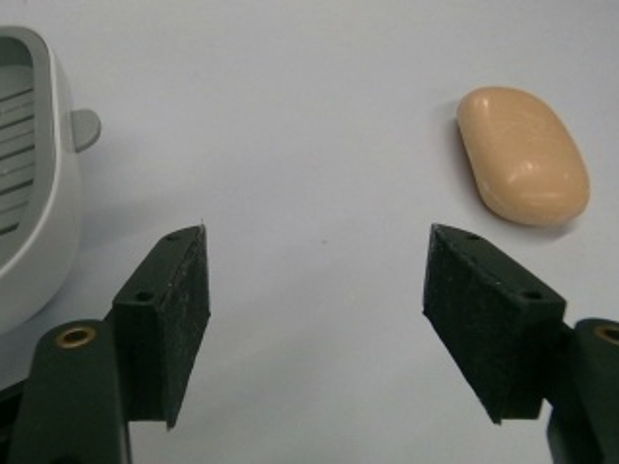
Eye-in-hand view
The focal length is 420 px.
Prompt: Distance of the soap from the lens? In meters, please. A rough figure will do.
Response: 0.21 m

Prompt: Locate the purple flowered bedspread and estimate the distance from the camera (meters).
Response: I can't answer that: there isn't a purple flowered bedspread in the photo.

